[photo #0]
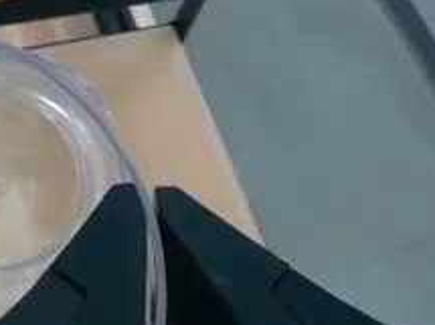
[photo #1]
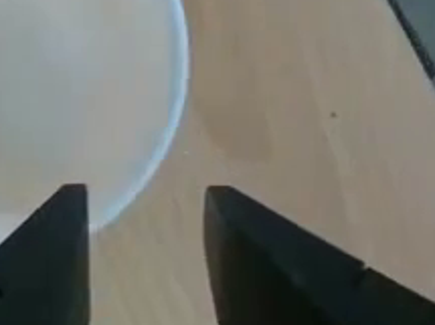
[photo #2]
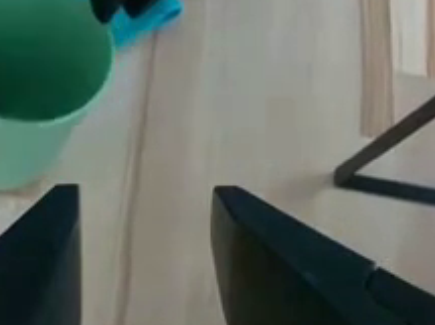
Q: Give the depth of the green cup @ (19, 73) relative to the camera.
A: 37 centimetres
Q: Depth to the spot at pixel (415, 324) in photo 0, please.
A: 135 centimetres
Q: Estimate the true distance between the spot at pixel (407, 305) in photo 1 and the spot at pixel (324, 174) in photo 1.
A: 17 centimetres
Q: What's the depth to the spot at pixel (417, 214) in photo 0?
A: 145 centimetres
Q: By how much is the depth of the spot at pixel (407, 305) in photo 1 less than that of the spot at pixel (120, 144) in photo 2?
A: 34 centimetres
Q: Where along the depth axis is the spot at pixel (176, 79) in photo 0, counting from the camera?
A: 26 centimetres
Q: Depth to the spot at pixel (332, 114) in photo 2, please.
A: 46 centimetres
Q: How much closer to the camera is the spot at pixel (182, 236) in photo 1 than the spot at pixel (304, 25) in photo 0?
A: 132 centimetres
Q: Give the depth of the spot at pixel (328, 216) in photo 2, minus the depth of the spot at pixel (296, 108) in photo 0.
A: -102 centimetres
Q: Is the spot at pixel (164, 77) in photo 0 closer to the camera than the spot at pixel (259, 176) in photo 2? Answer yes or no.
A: Yes
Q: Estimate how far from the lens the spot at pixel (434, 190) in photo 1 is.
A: 26 centimetres
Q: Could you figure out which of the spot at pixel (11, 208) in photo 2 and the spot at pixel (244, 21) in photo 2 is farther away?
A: The spot at pixel (244, 21) in photo 2
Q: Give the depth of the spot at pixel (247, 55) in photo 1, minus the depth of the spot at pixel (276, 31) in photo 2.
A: -23 centimetres
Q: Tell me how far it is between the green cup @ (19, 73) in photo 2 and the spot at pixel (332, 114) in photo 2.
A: 21 centimetres
